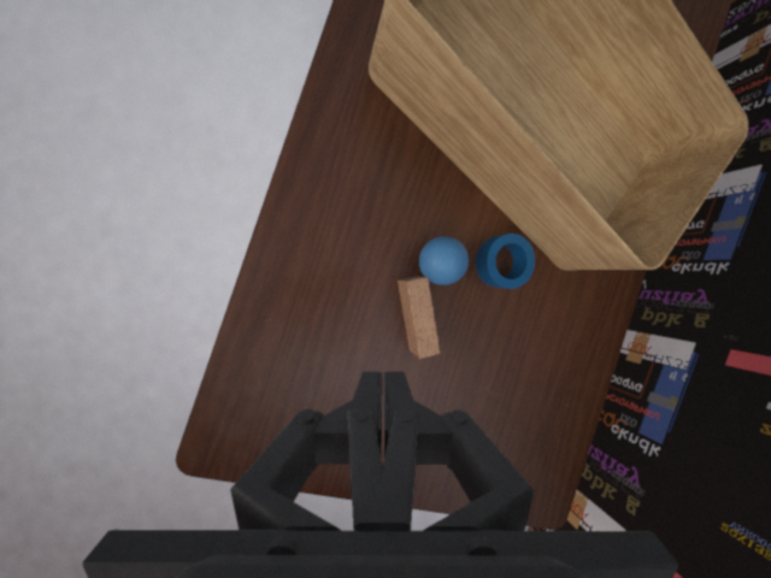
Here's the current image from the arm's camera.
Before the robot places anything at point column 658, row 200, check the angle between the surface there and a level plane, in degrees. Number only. 90
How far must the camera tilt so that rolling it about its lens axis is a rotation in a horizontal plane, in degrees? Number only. 14
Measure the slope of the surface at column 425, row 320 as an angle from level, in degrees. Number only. 0
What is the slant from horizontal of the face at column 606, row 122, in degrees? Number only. 1
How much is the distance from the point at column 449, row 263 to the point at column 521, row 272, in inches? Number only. 3
